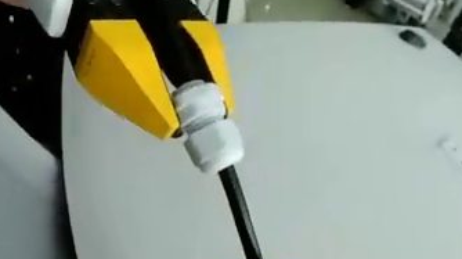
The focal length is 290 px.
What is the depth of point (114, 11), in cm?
9.6
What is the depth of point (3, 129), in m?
0.23
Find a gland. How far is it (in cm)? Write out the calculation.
Pixel: (209, 129)
Endpoints: (187, 84), (225, 168)
Size in pixels = sqrt((225 - 187)^2 + (168 - 84)^2) = 92 px
Actual size ≈ 3.2 cm
Distance = focal length * actual size / size in pixels = 290 * 3.2 / 92 = 10.1 cm
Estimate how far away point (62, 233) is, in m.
0.25
